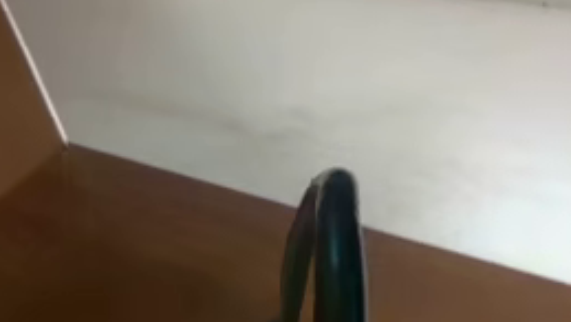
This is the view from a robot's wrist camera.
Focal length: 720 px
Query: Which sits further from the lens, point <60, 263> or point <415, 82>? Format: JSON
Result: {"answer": "point <60, 263>"}
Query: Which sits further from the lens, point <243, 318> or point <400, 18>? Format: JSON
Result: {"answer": "point <243, 318>"}
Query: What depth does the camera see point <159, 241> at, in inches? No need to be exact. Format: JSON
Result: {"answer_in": 41}
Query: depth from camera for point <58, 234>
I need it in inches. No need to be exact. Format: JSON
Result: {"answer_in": 43}
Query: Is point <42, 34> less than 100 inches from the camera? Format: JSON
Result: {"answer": true}
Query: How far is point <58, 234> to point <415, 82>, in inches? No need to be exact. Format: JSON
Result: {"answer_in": 23}
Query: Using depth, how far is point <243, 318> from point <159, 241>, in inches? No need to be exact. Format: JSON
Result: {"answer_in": 8}
